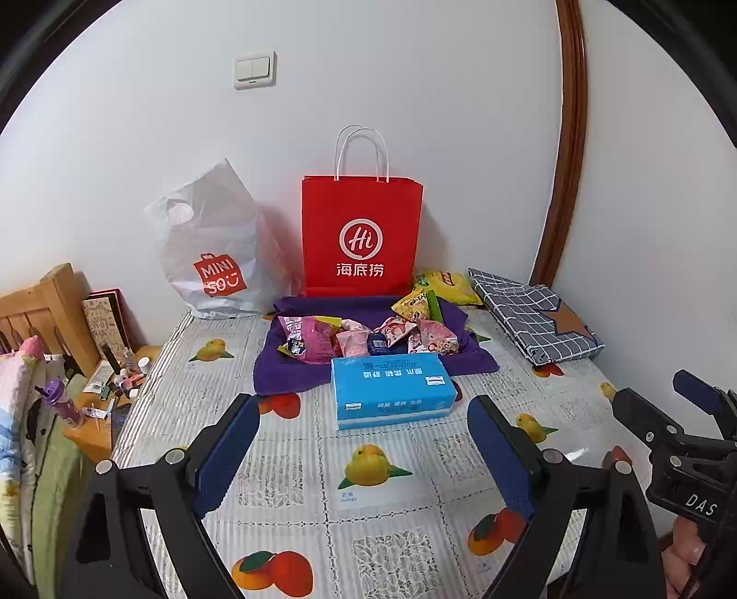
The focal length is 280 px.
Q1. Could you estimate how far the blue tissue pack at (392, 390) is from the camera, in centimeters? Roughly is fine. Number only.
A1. 34

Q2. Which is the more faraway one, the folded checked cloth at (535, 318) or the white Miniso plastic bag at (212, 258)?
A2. folded checked cloth

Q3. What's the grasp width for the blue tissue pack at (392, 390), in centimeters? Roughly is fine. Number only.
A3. 9

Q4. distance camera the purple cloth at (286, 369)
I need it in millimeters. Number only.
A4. 391

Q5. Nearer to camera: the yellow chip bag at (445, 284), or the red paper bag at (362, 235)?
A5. red paper bag

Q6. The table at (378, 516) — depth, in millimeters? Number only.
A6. 246

